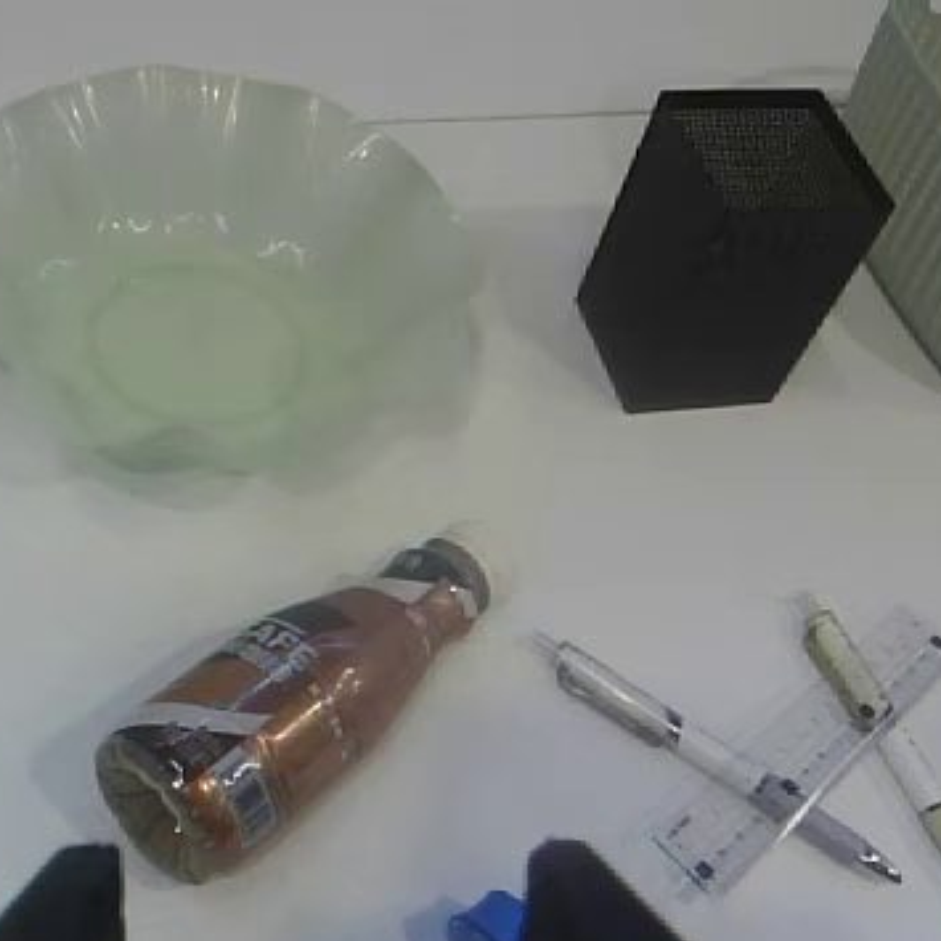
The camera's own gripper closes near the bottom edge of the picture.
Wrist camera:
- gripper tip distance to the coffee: 27.5 cm
